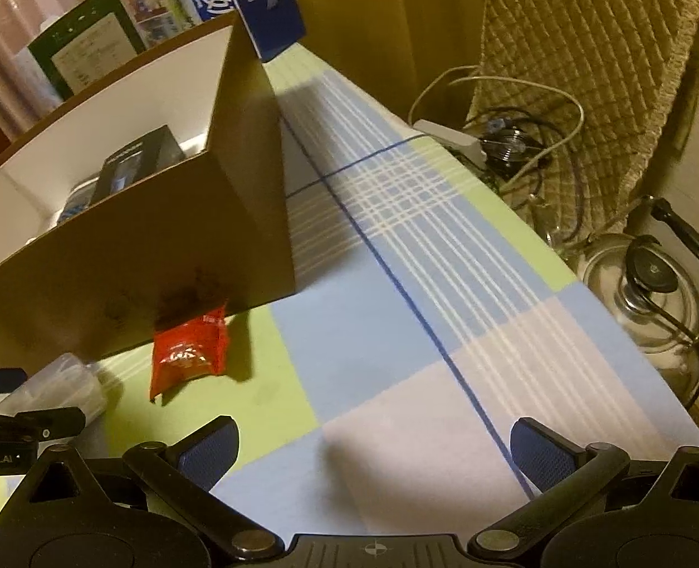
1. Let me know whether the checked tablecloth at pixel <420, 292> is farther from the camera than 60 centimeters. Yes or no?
No.
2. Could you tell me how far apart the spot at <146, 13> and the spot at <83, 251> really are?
Roughly 53.5 centimeters.
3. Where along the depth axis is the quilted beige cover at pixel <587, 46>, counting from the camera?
Roughly 48.4 centimeters.
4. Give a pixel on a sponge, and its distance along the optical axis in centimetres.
Not in the image.
